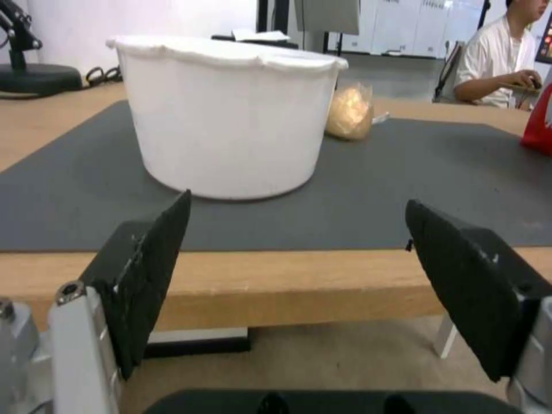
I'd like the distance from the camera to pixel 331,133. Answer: 0.440 m.
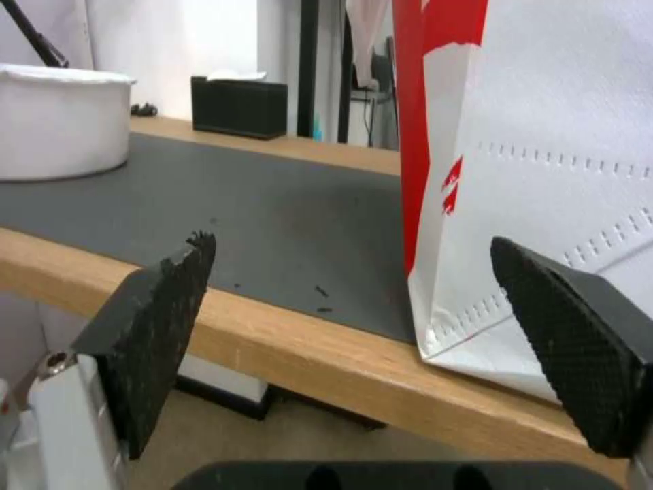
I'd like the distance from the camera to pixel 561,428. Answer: 0.190 m.
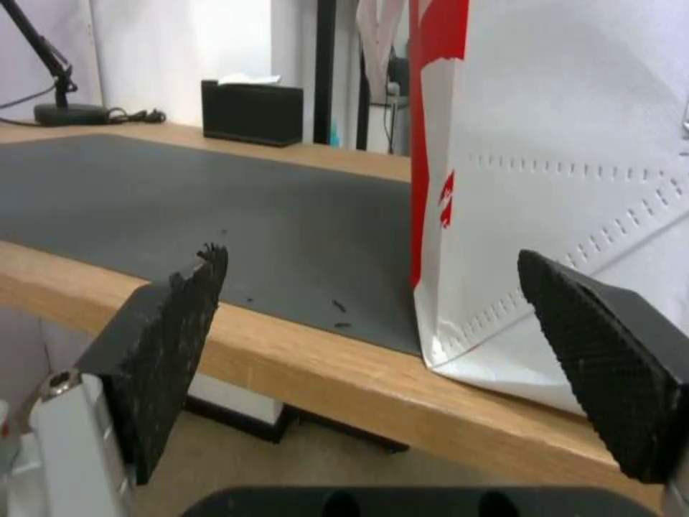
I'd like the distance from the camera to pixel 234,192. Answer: 0.488 m.
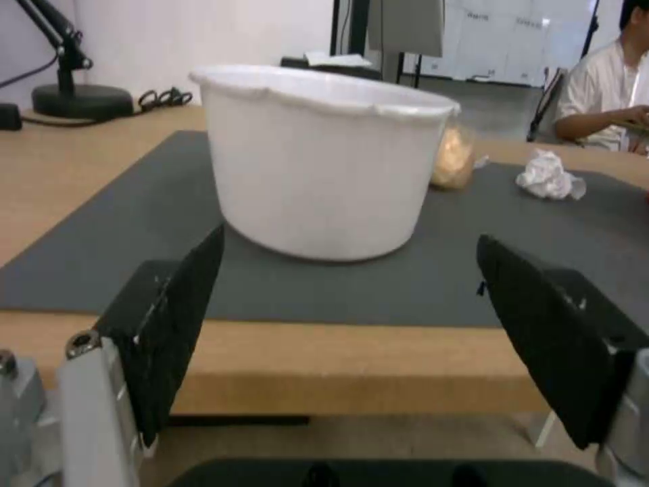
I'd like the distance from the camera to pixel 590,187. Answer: 0.558 m.
